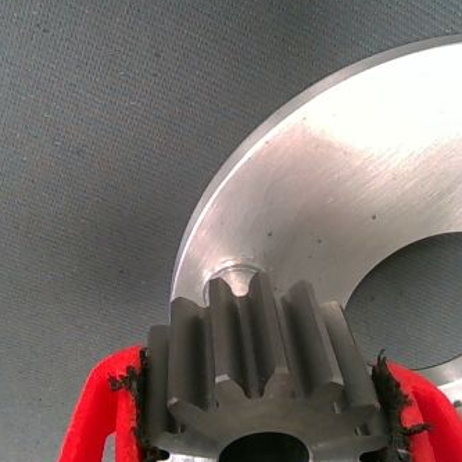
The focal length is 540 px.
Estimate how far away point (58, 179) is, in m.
0.122
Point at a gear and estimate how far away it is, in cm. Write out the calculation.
Location: (262, 416)
Edge pixels: (145, 413), (375, 392)
Apparent size = √((375 − 145)² + (413 − 392)²) = 231 px
Real size ≈ 3.5 cm
Depth = focal length × real size / apparent size = 540 × 3.5 / 231 = 8.2 cm
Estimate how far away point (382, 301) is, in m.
0.146
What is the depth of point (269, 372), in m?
0.077
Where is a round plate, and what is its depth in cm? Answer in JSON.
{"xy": [426, 139], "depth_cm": 11.6}
